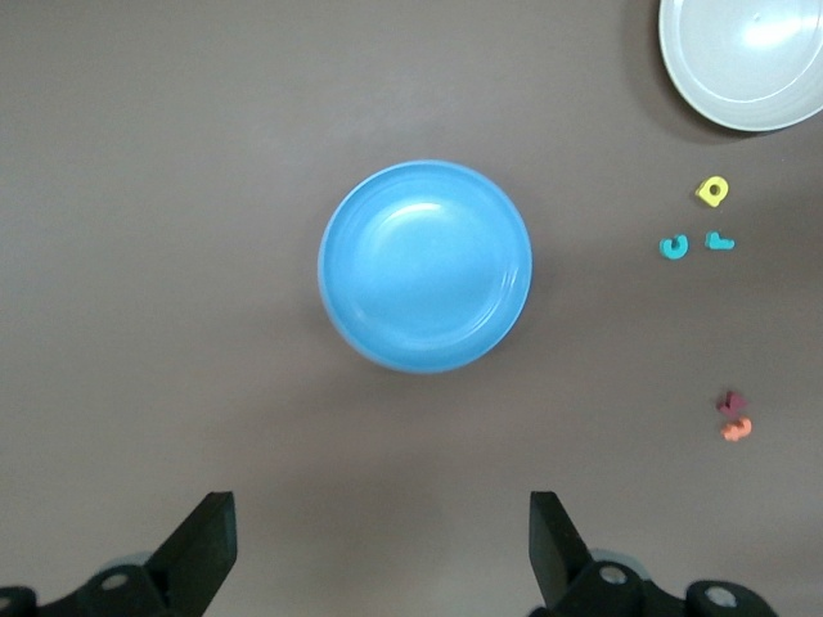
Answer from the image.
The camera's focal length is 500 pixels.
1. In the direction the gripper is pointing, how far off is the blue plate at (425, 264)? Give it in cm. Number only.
32.3
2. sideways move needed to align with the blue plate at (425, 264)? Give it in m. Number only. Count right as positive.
0.019
